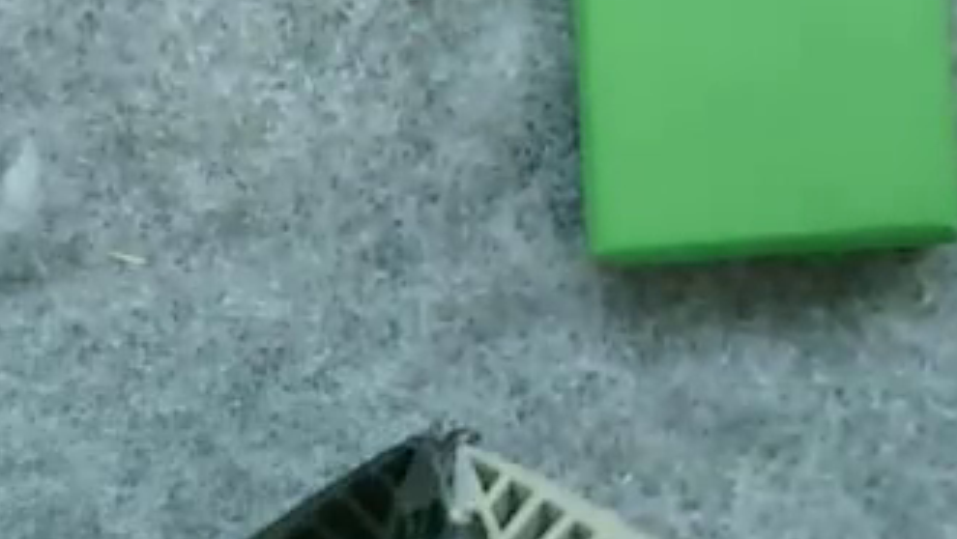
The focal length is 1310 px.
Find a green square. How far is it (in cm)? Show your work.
Pixel: (769, 70)
Edges: (578, 79), (951, 59)
Apparent size = √((951 - 578)² + (79 - 59)²) = 374 px
Real size ≈ 3.4 cm
Distance from the camera = focal length · real size / apparent size = 1310 · 3.4 / 374 = 11.9 cm
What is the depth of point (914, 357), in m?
0.128
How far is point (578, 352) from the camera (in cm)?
13.2
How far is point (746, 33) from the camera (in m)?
0.122
